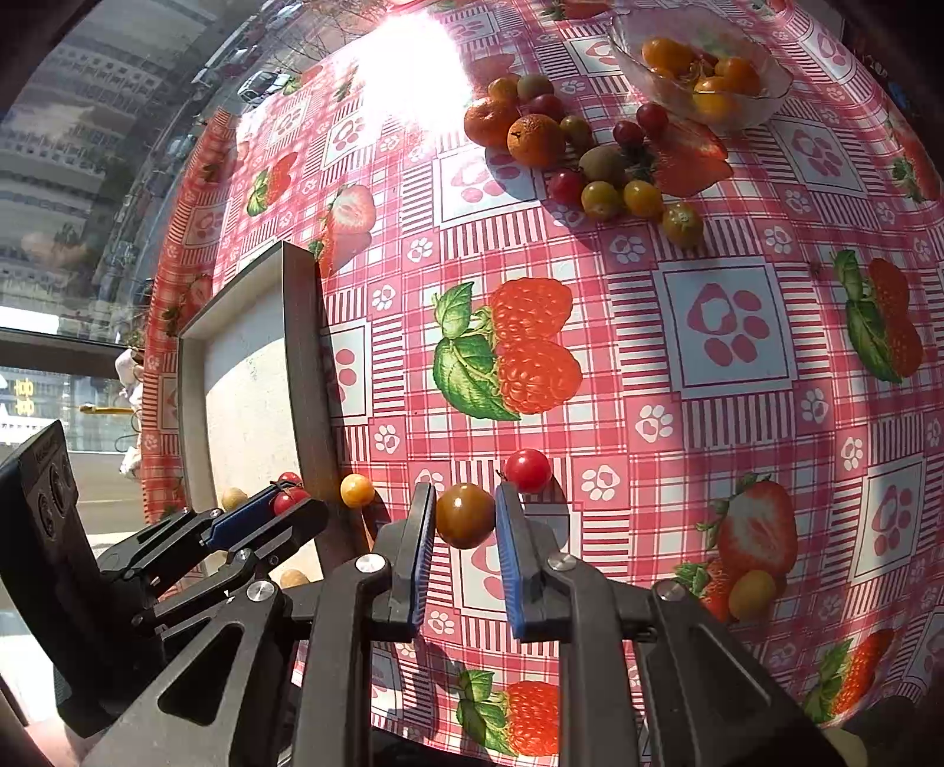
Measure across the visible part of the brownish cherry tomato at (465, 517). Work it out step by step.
Actual size ≈ 2.3 cm
Edge pixels: (465, 482), (465, 549)
Apparent size = 549 − 482 = 67 px
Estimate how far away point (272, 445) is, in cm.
26.2
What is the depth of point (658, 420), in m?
0.157
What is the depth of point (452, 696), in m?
0.191
